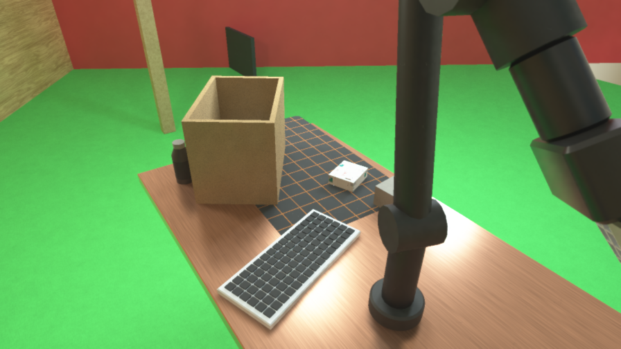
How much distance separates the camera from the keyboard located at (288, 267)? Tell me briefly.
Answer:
Around 758 mm.
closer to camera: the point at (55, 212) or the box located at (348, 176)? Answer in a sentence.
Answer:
The closer one is the box located at (348, 176).
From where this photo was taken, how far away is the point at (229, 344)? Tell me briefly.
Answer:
About 1538 mm from the camera.
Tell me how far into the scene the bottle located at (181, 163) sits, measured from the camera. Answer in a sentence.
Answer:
It's about 989 mm away.
